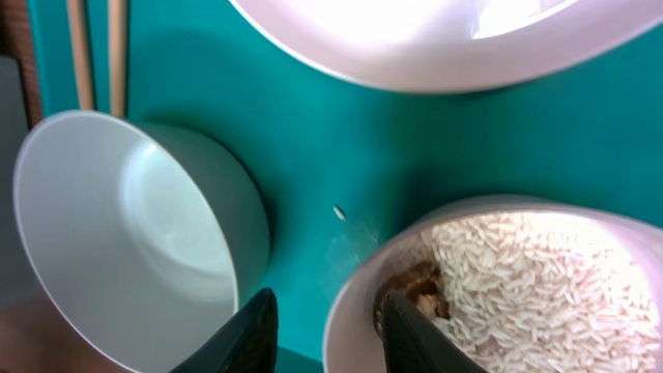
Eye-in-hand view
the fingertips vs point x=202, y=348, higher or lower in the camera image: Higher.
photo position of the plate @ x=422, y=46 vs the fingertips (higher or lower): Higher.
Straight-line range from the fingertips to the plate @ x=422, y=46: 93 mm.
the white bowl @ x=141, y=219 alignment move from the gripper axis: Left by 106 mm, then down by 24 mm.
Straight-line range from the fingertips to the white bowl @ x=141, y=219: 141 mm.
